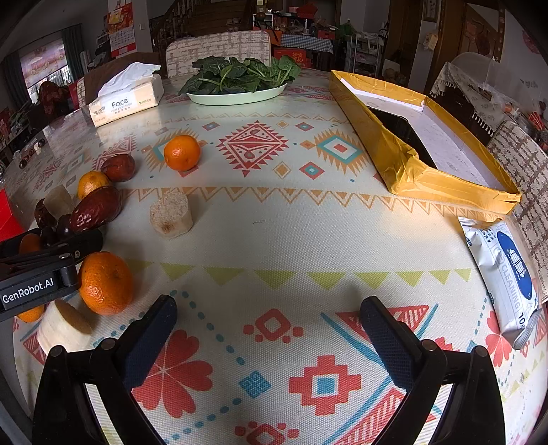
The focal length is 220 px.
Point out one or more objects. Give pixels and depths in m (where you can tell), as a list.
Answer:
- wipes pack (505, 277)
- gold box (420, 142): 0.218 m

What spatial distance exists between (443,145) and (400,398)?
35.5 cm

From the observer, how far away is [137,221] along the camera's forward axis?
0.485 feet

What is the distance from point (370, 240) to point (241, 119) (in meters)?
0.213

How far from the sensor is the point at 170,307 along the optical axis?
9.6 centimetres

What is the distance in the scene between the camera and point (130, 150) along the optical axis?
21.8 cm

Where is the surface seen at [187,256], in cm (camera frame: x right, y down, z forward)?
(-5.5, 2.1, 13.0)

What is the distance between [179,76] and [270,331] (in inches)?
26.65

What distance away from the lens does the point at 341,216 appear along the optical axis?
0.154 m

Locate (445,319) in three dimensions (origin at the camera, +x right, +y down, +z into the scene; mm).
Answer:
(116, 62, 101)

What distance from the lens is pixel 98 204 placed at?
4.77 inches

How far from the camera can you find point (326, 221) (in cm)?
15.1

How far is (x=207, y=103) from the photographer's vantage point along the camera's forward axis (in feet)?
0.941

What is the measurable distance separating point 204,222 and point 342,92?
0.272 meters

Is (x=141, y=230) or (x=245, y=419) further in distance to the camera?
(x=141, y=230)

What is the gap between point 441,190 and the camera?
0.151m

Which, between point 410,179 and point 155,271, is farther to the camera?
point 410,179

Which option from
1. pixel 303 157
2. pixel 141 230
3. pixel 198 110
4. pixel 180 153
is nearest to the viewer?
pixel 141 230
